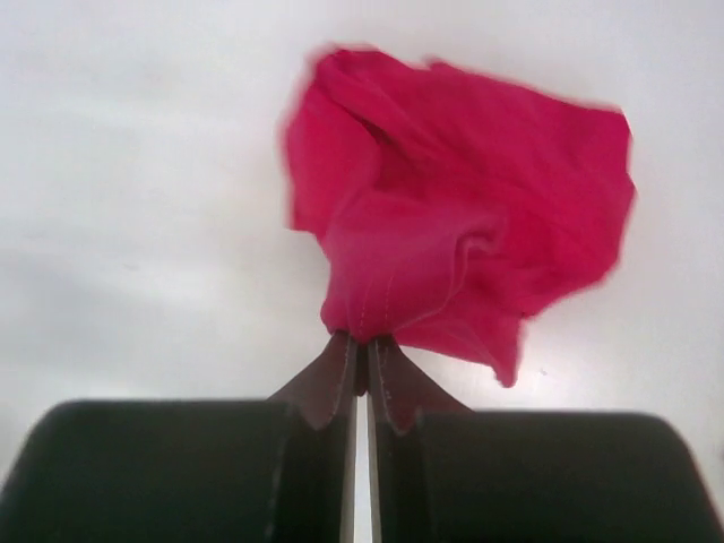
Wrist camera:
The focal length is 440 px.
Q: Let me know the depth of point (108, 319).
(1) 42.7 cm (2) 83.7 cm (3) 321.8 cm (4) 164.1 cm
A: 1
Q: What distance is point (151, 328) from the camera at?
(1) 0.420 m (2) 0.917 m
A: 1
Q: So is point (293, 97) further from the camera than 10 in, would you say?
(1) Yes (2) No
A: 1
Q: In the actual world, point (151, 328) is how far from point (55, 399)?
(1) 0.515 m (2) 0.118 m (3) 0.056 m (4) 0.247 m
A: 2
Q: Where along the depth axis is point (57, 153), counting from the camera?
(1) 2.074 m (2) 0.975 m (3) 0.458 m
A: 3
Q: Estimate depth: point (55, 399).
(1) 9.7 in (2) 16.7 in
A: 2
